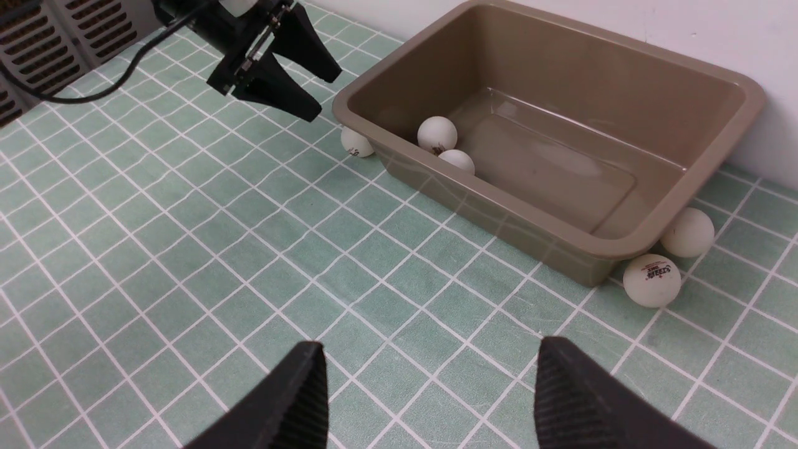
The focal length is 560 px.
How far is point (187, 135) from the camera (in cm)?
66.3
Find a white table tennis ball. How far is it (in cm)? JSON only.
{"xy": [652, 276], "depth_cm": 41.3}
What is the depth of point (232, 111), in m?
0.680
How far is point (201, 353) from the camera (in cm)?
46.6
